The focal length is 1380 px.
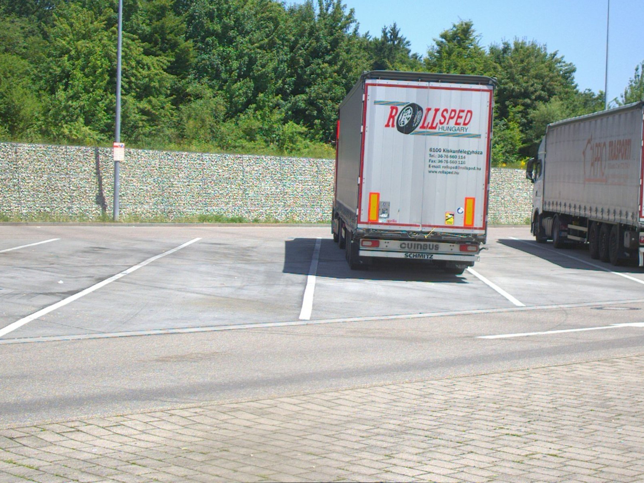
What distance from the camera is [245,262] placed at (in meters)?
30.0

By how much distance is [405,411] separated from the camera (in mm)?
9506

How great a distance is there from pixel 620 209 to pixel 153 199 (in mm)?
20060

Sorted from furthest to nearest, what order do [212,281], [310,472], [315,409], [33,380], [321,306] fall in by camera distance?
[212,281]
[321,306]
[33,380]
[315,409]
[310,472]

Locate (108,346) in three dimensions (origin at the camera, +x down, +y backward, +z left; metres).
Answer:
(1.14, -15.06, 2.32)

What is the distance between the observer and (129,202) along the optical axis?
4801cm

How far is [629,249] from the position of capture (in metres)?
34.3

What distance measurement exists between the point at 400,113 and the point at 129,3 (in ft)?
101

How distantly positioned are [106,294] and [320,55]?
39.6 meters

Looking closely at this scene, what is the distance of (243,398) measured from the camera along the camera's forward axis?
10.7 meters

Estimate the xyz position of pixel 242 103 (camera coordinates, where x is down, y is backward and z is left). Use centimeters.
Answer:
(-561, -5657, 325)

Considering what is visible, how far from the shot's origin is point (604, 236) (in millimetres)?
37670

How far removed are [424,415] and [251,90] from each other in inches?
1888

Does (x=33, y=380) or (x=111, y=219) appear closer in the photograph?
(x=33, y=380)

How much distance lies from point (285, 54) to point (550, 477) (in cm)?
5145

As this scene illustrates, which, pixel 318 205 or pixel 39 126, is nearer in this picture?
pixel 39 126

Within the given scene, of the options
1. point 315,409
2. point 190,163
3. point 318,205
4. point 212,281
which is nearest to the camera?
point 315,409

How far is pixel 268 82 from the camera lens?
5734 centimetres

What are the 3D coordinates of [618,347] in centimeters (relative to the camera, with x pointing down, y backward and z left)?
(117, -1528, -330)

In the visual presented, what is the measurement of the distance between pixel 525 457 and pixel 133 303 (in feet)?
42.8

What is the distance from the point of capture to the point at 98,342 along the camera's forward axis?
15426 mm

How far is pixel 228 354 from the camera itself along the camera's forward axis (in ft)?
46.7

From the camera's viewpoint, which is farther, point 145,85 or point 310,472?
point 145,85
